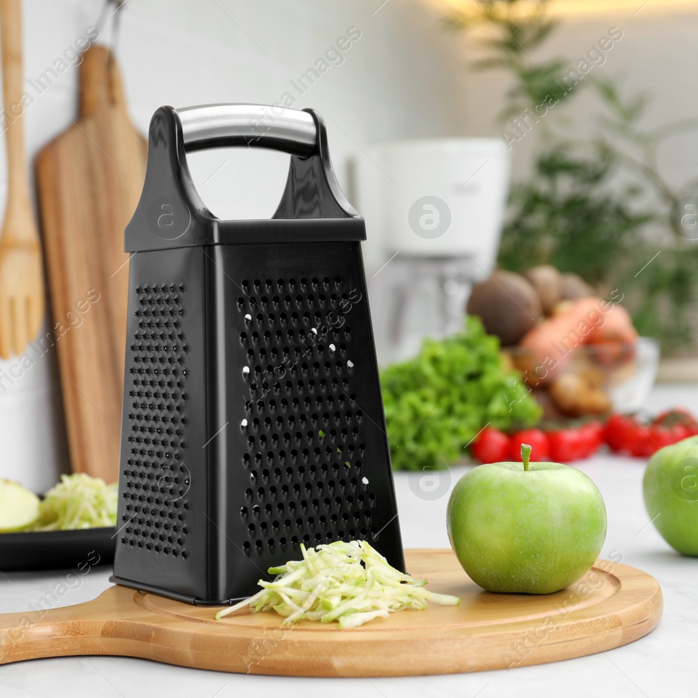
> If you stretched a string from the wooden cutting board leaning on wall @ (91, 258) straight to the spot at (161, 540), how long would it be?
40 centimeters
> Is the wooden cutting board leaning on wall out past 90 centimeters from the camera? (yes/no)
yes
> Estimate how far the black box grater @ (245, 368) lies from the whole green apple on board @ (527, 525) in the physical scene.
16 centimeters
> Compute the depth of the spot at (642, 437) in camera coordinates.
138 centimeters
